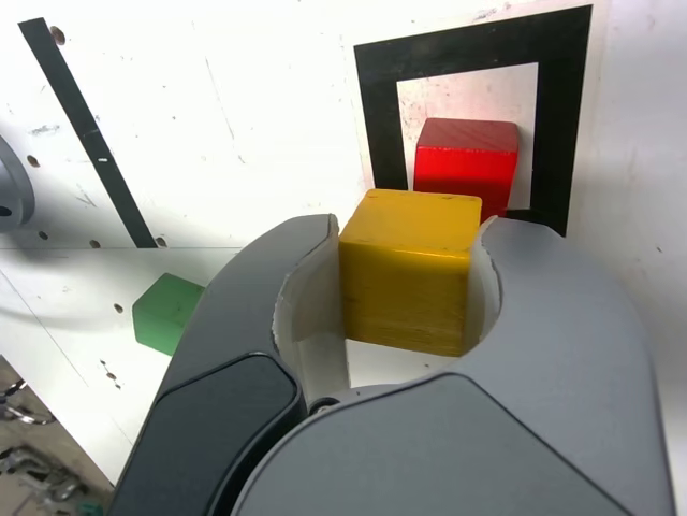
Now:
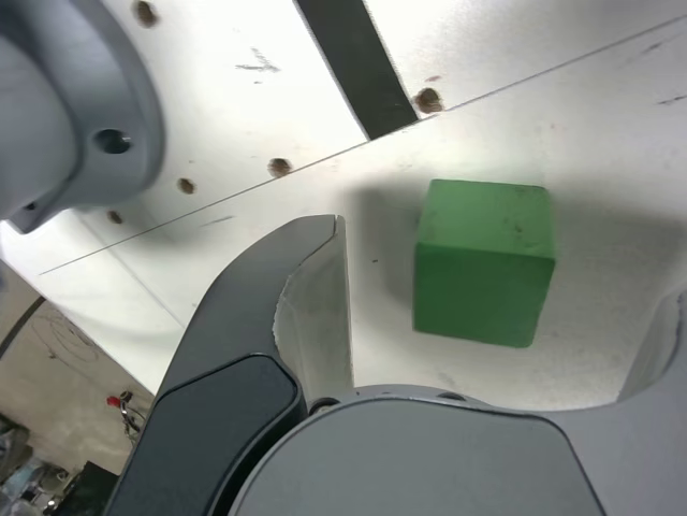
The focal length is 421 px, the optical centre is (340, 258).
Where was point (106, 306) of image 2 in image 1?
out of view
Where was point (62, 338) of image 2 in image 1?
out of view
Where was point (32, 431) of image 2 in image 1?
out of view
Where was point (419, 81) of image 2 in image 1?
[157, 233]
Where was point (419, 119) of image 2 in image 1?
[157, 247]
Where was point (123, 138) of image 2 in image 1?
[9, 209]
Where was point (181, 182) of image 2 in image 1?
[41, 232]
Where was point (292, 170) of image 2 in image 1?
[100, 247]
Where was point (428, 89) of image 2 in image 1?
[160, 237]
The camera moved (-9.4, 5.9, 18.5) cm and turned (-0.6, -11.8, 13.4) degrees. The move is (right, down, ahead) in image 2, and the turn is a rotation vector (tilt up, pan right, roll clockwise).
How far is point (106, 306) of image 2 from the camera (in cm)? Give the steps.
Same point in image 1: out of view, so can't triangulate
Estimated depth ~ 28.3 cm
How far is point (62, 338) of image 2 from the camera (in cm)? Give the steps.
Same point in image 1: out of view, so can't triangulate
Estimated depth ~ 203.8 cm
